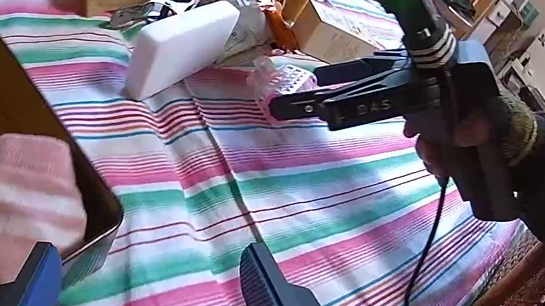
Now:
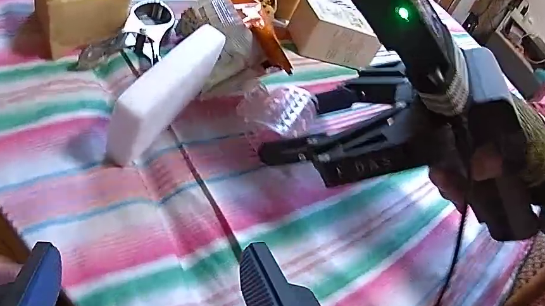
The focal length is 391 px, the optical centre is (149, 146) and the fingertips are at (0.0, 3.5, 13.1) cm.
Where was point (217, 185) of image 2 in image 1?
[221, 133]
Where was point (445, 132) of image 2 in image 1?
[431, 86]
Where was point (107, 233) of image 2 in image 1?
[120, 153]
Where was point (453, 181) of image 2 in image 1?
[436, 155]
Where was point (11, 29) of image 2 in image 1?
out of view
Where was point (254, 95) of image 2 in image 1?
[262, 68]
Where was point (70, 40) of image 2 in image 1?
[105, 2]
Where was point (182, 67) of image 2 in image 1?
[200, 21]
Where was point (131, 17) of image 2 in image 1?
out of view
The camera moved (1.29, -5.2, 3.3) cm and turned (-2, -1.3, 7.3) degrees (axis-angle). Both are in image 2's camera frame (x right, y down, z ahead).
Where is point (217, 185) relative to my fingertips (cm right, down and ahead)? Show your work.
Same point in image 1: (221, 133)
Lens distortion: small
Corrected for the turn = (221, 133) rotated by (2, 1.3, -7.3) degrees = (227, 110)
Disparity in y = 110 - 185 = -75 px
Pixels from centre = 110 - 146 = -36 px
Depth = (focal length · move down - pixels from centre · move ahead) / disparity = (391 · (-5.2) - (-36) · 3.3) / (-75) = (-2033.2 - (-118.8)) / (-75) = -1914.4 / (-75) = 25.5 cm
Right of the camera = (x - centre x) · depth / focal length = (217 - 149) · 25.5 / 391 = 4.4 cm
Down from the camera = (y - centre y) · depth / focal length = (185 - 146) · 25.5 / 391 = 2.5 cm
Offset = (right, down, depth) - fingertips = (4.4, 2.5, 25.5) - (0.0, 3.5, 13.1) = (4.4, -1.0, 12.4) cm
Between the fingers? no
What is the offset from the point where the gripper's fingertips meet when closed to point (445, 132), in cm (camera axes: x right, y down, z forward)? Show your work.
Same point in image 1: (431, 86)
Lens distortion: too large to triangulate
Depth ≈ 15.8 cm
Right of the camera ≈ 15.1 cm
Down from the camera ≈ -0.7 cm
Offset = (right, down, depth) - fingertips = (15.1, -0.7, 15.8) - (0.0, 3.5, 13.1) = (15.1, -4.2, 2.7) cm
Between the fingers? no
